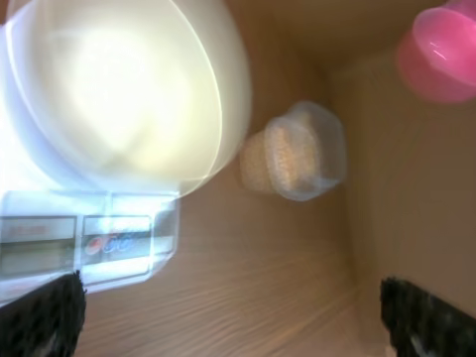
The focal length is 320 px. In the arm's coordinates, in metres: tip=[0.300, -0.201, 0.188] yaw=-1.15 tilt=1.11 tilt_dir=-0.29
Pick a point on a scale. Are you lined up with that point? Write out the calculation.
Scale: at (52, 218)
Spot straight below the gripper: (6, 280)
Offset right in the image ~ 0.019 m
Offset up in the image ~ 0.043 m
Image right, in the arm's axes = (cos(yaw), sin(yaw)) = (cos(-1.15), sin(-1.15)) = (0.408, -0.913)
Image up, in the arm's axes = (-sin(yaw), cos(yaw)) = (0.913, 0.408)
Move = offset right * image right + offset up * image up = 0.019 * (0.408, -0.913) + 0.043 * (0.913, 0.408) = (0.047, 0.000) m
New position = tip + move = (0.300, -0.201) + (0.047, 0.000) = (0.347, -0.201) m
Length of the move = sqrt(0.047**2 + 0.000**2) = 0.047 m
Lined up (within 0.02 m)? 0.047 >= 0.02, so no
